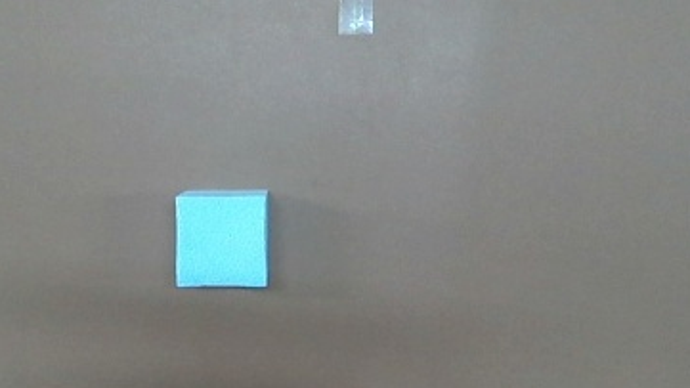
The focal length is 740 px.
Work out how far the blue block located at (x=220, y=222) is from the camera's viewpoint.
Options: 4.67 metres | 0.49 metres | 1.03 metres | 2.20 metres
0.49 metres
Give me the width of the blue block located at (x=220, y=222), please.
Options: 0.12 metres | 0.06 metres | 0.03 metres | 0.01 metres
0.06 metres
